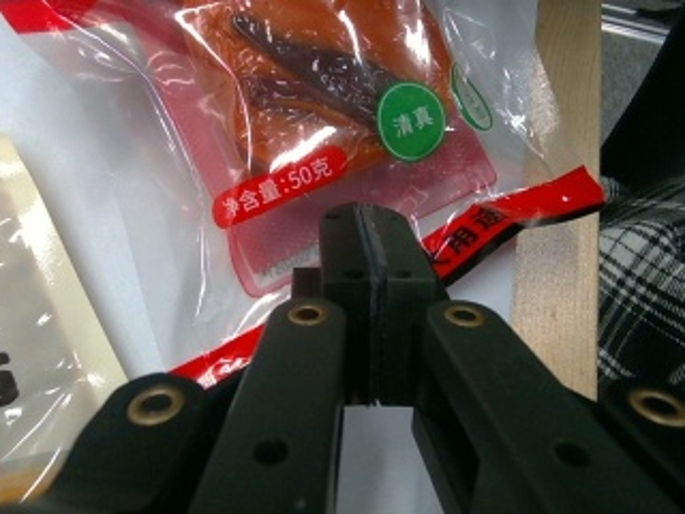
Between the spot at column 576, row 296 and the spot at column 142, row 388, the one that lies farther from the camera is the spot at column 576, row 296.
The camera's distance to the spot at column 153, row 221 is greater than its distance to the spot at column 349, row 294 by 1.4in.
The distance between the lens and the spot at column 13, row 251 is 3.8in.
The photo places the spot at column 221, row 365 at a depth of 3.5in.
